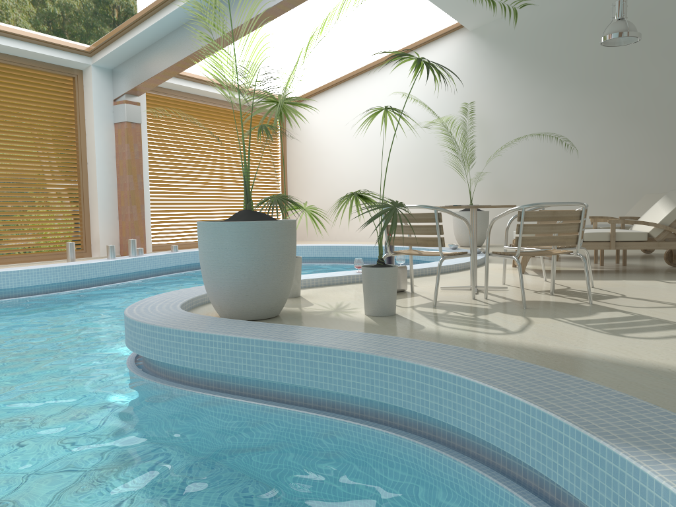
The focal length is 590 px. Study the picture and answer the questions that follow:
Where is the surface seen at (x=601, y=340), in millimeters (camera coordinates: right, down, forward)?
(1378, 455, 3067)

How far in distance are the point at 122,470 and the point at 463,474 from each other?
4.16 ft

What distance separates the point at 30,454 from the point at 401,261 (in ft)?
14.6

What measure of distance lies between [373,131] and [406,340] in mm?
10353

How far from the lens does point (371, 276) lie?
3835 mm

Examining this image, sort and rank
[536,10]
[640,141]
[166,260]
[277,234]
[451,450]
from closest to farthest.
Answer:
[451,450], [277,234], [166,260], [640,141], [536,10]

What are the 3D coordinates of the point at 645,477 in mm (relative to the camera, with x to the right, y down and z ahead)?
(725, 529, 1382)

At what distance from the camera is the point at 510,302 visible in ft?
14.3

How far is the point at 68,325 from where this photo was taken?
5.13 m

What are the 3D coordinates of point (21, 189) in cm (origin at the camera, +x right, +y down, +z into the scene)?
(-477, -96, 882)

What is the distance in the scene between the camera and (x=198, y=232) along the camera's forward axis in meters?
3.79

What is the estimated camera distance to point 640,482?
1.40 meters

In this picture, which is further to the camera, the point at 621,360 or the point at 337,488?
the point at 621,360

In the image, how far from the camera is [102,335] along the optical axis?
4655 mm

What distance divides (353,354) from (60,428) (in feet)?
4.48

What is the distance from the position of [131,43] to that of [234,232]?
21.5ft

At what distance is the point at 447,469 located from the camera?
216 centimetres

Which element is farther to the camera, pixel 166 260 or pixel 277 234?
pixel 166 260

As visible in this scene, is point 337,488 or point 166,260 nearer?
point 337,488

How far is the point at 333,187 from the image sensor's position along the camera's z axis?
13307 millimetres

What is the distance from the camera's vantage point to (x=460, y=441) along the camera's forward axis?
2.35 metres

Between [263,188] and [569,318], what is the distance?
1059cm

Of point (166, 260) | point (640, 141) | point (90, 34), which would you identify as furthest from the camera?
point (90, 34)
